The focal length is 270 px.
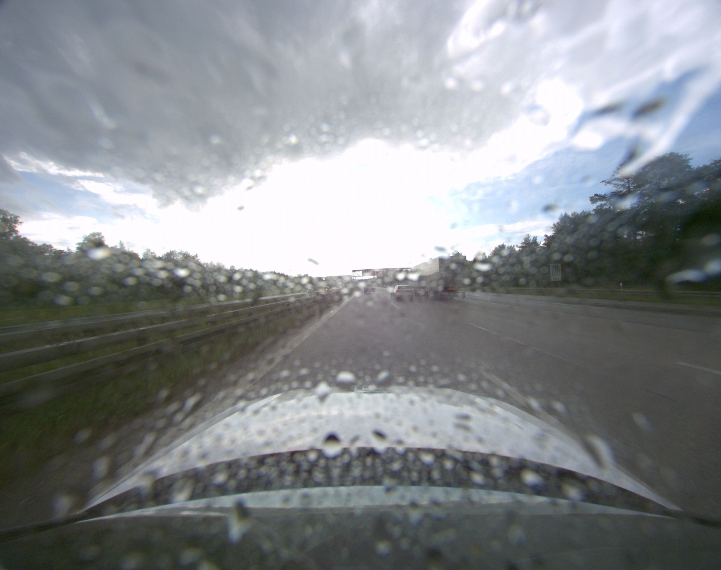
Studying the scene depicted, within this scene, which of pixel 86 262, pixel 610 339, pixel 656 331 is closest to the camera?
pixel 610 339

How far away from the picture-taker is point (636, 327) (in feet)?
28.9

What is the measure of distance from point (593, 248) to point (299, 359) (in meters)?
52.6

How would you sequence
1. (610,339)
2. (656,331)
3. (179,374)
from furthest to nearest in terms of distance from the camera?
1. (656,331)
2. (610,339)
3. (179,374)

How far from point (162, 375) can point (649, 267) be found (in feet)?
146

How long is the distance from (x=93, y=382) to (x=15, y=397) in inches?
26.2

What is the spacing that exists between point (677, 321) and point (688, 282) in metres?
28.4

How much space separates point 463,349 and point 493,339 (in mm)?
1548

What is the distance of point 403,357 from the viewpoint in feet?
18.6

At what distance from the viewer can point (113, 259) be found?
55.0m

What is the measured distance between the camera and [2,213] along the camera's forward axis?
124 ft

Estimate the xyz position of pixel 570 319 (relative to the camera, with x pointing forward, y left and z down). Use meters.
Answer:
(10.78, -8.18, 1.42)

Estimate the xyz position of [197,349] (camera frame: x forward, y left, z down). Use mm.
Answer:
(5314, 3303, 1280)

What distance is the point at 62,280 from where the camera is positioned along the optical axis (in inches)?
1790

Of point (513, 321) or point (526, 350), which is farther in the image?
point (513, 321)

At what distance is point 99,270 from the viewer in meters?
51.2

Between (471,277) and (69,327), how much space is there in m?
23.7

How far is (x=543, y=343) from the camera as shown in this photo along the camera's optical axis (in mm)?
6775

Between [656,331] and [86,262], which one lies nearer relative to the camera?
[656,331]

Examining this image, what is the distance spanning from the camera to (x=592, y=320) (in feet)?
35.0

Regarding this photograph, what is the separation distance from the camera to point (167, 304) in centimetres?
4798

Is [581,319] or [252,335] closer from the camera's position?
[252,335]

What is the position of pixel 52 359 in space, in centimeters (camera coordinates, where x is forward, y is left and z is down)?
(301, 349, 84)
